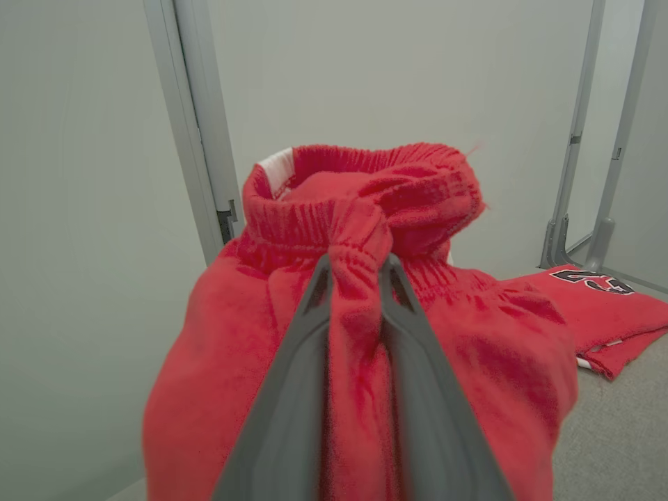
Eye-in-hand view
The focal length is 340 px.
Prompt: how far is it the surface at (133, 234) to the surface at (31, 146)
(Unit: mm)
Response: 136 millimetres

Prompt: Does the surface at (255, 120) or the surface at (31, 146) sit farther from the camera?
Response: the surface at (255, 120)

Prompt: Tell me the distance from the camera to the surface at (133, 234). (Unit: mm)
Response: 451 millimetres

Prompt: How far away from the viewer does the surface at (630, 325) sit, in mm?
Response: 345 millimetres

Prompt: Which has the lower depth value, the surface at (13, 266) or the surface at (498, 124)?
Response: the surface at (13, 266)

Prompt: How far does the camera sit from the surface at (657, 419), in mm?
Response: 268 millimetres

